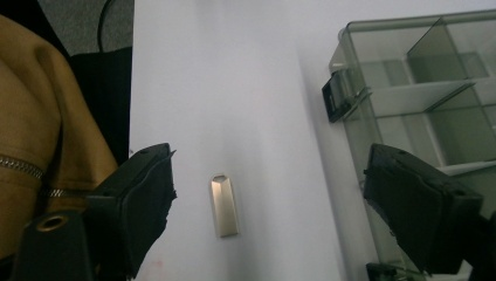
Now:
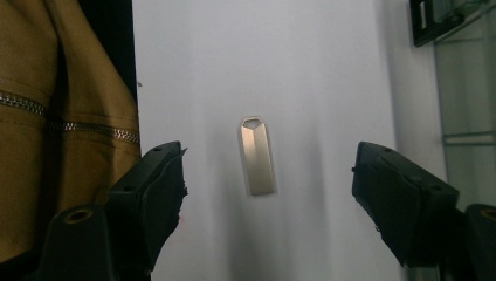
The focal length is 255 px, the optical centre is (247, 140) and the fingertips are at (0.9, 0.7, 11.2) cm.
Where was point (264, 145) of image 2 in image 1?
[229, 194]
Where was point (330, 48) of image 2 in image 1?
[275, 123]
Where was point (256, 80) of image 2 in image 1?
[223, 146]
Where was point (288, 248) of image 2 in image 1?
out of view
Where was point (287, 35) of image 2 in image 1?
[244, 115]
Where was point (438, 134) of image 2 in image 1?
[356, 182]
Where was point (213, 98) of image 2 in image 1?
[189, 160]
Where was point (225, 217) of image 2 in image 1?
[197, 258]
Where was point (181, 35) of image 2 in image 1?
[167, 116]
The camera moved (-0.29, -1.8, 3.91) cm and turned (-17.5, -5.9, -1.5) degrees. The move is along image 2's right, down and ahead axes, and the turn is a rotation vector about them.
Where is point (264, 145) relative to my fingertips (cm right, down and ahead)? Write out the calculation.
Match in image 1: (229, 194)
Lens distortion: small
With the camera's turn undone = (229, 194) rotated by (17.5, 5.9, 1.5) degrees = (255, 115)
Parallax in y = 115 − 145 = -30 px
Pixels from centre = 115 − 140 = -25 px
Depth = (focal length × move down − pixels from centre × move ahead) / parallax = (255 × (-1.8) − (-25) × 3.91) / (-30) = (-459 − (-97.75)) / (-30) = -361.25 / (-30) = 12.0 cm
Right of the camera = (x − centre x) × depth / focal length = (264 − 247) × 12.0 / 255 = 0.8 cm
Down from the camera = (y − centre y) × depth / focal length = (145 − 140) × 12.0 / 255 = 0.2 cm
Offset = (right, down, depth) − fingertips = (0.8, 0.2, 12.0) − (0.9, 0.7, 11.2) = (-0.1, -0.5, 0.8) cm
Between the fingers? maybe
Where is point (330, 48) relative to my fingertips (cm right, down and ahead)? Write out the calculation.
Match in image 1: (275, 123)
Lens distortion: small
With the camera's turn undone = (275, 123) rotated by (17.5, 5.9, 1.5) degrees = (307, 41)
Parallax in x = 307 − 330 = -23 px
Pixels from centre = 307 − 247 = 60 px
Depth = (focal length × move right − pixels from centre × move ahead) / parallax = (255 × (-0.29) − 60 × 3.91) / (-23) = (-73.95 − 234.6) / (-23) = -308.55 / (-23) = 13.4 cm
Right of the camera = (x − centre x) × depth / focal length = (330 − 247) × 13.4 / 255 = 4.4 cm
Down from the camera = (y − centre y) × depth / focal length = (48 − 140) × 13.4 / 255 = -4.8 cm
Offset = (right, down, depth) − fingertips = (4.4, -4.8, 13.4) − (0.9, 0.7, 11.2) = (3.5, -5.5, 2.2) cm
Between the fingers? no
